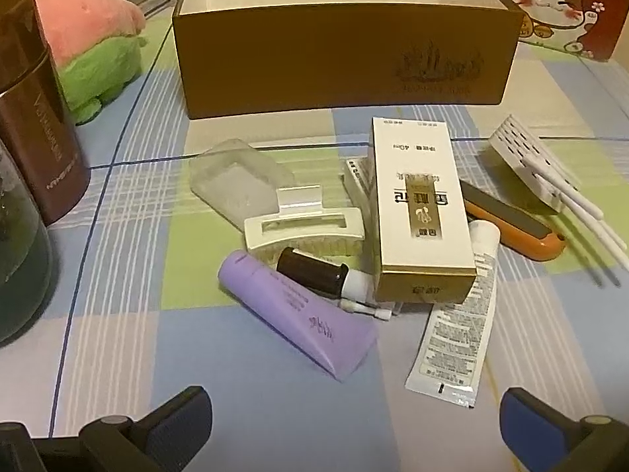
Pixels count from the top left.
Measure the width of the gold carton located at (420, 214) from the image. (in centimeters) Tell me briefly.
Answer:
The span of the gold carton located at (420, 214) from edge to edge is 6.1cm.
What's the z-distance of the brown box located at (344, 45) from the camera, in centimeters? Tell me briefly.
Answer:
The camera is separated from the brown box located at (344, 45) by 42.7cm.
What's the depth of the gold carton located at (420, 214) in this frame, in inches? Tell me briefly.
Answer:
In camera coordinates, the gold carton located at (420, 214) has a depth of 12.2in.
